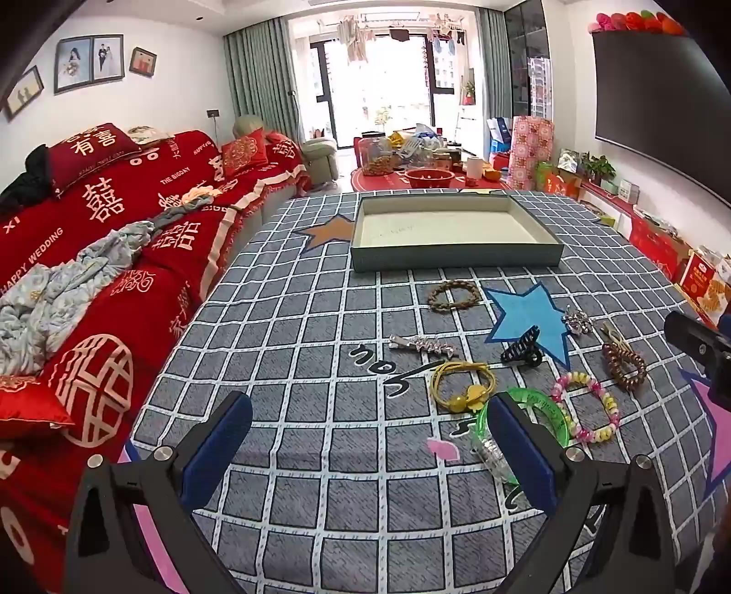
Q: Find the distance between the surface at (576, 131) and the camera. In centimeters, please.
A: 177.2cm
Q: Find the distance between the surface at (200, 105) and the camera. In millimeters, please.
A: 1885mm
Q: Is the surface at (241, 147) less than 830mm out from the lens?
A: Nope
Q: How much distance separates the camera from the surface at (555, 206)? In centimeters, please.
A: 51.3cm
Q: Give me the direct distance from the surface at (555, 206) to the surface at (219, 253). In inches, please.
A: 46.0in
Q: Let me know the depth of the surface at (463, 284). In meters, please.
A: 0.310m
